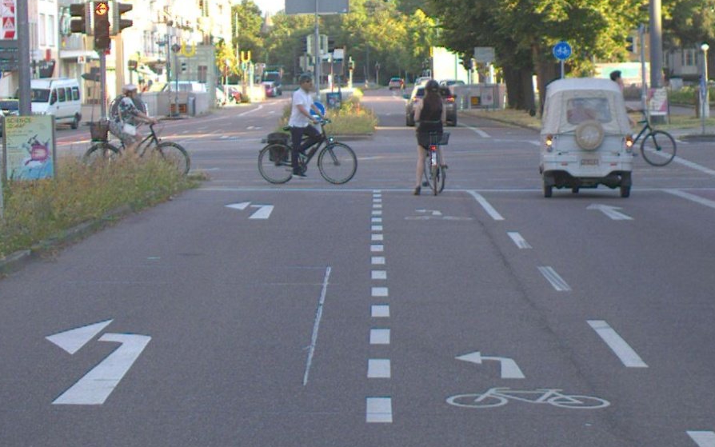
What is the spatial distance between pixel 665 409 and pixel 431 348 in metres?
3.05

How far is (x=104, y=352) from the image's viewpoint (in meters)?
16.0

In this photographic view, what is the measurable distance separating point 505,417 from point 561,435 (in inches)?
30.5

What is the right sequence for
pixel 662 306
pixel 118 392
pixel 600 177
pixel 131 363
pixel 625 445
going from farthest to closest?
pixel 600 177
pixel 662 306
pixel 131 363
pixel 118 392
pixel 625 445

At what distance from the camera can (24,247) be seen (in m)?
23.7

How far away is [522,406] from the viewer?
1342cm

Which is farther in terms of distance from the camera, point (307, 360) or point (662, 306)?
point (662, 306)

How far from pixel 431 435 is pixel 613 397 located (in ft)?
5.81

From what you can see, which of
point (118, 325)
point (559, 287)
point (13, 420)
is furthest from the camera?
point (559, 287)

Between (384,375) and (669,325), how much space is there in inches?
146

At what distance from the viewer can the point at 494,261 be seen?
24.8 meters

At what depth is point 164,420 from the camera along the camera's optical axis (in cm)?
1287

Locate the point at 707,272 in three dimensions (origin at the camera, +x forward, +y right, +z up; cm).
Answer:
(2333, 297, -41)

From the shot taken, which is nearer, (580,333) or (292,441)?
(292,441)

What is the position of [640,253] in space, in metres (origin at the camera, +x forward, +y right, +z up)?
(25.91, 2.67, -0.29)

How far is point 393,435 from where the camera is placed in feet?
40.4

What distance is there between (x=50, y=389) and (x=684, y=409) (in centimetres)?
321

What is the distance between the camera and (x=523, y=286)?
21.6 m

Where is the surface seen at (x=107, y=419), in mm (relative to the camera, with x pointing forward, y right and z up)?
(12861, -1173, -914)

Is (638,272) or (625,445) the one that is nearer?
(625,445)

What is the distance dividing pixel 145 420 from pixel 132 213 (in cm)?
1837

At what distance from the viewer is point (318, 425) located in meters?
12.6

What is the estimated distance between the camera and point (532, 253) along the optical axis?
1028 inches
